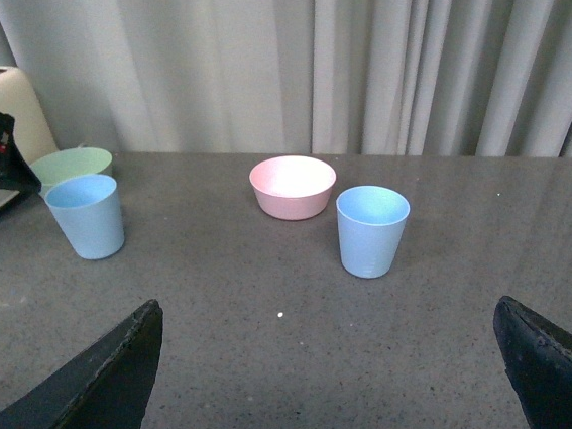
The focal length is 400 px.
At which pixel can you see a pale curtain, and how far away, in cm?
(374, 62), 64.0 cm

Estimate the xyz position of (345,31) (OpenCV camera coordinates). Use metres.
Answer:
(0.091, -0.279, 0.613)

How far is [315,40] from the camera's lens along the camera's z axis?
24.37 inches

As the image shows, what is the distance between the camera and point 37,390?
0.224 feet

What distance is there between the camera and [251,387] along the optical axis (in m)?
0.34

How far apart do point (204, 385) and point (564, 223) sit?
51.2cm

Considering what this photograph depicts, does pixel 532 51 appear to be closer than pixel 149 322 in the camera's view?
No

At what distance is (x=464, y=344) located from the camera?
1.225 ft

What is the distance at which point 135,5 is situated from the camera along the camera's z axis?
61.9 centimetres

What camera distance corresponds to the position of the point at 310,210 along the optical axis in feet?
1.80

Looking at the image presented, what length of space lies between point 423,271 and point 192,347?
0.27 meters

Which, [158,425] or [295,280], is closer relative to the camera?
[158,425]

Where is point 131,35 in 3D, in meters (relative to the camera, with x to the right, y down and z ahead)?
(-0.244, -0.282, 0.638)

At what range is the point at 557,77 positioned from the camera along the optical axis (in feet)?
2.07

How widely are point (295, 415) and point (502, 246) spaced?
0.34m

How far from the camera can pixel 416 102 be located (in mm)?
667

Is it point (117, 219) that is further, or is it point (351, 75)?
point (351, 75)

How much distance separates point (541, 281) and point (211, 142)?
0.57 meters
